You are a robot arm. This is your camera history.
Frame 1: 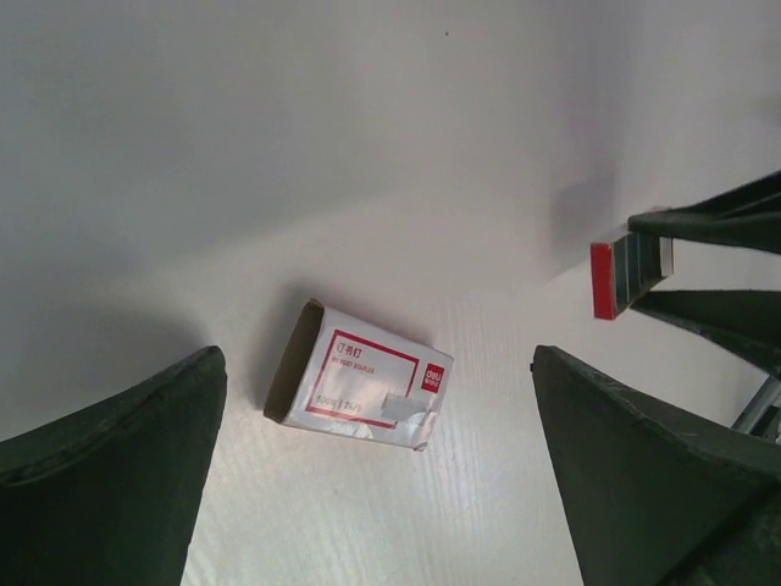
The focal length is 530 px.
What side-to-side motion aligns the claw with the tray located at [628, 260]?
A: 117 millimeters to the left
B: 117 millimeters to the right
B
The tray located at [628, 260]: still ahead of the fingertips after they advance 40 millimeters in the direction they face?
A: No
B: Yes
B
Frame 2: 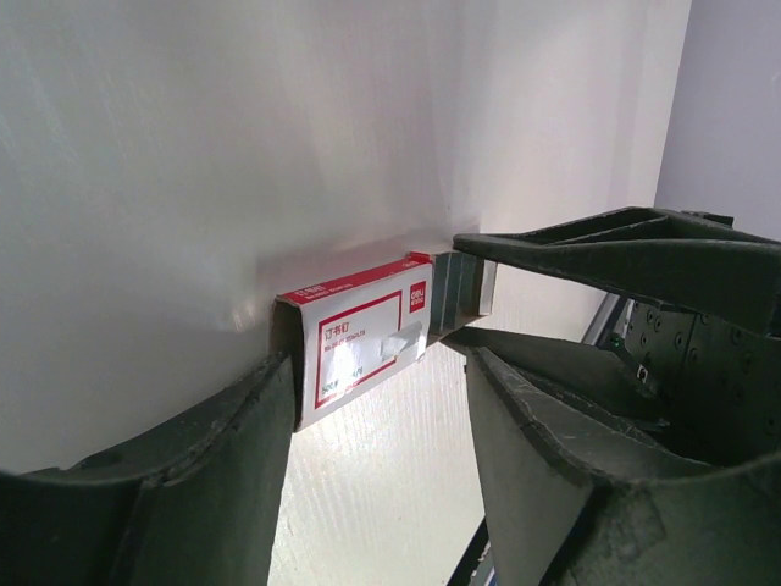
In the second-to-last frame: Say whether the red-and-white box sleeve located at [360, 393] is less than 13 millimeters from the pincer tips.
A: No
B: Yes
A
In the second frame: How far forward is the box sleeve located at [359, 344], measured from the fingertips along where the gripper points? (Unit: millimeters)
13 millimeters
